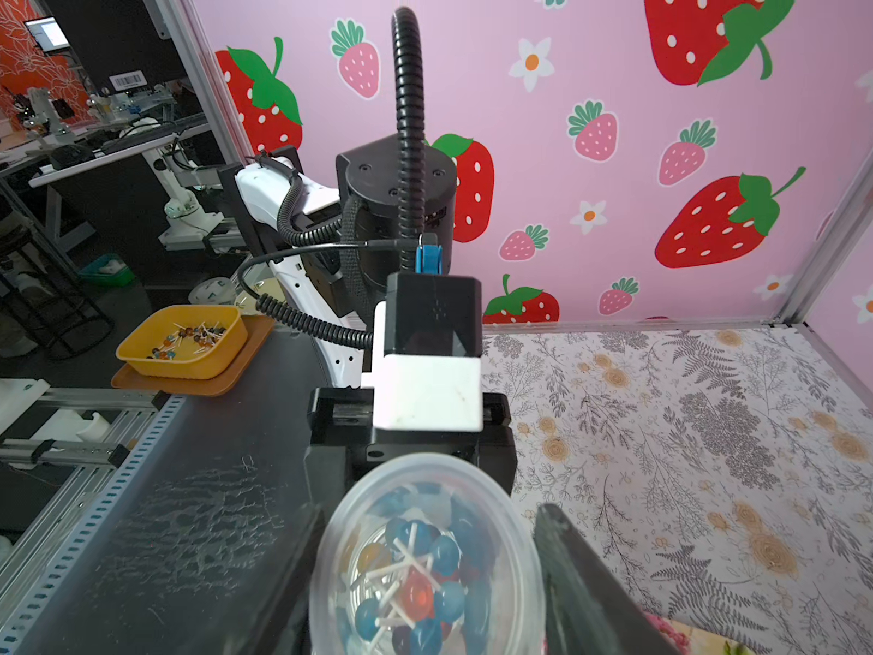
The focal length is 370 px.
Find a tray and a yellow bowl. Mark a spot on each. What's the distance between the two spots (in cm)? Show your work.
Tray: at (128, 378), depth ≈ 78.5 cm
Yellow bowl: at (193, 364), depth ≈ 71.9 cm
Difference in the image plane ≈ 18.6 cm
Depth difference = 78.5 - 71.9 = 6.6 cm
Total distance = sqrt(difference in the image plane^2 + depth difference^2) = sqrt(18.6^2 + 6.6^2) = 19.7 cm
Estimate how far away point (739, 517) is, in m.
0.48
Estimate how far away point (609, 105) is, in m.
0.55
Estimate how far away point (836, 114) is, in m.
0.53
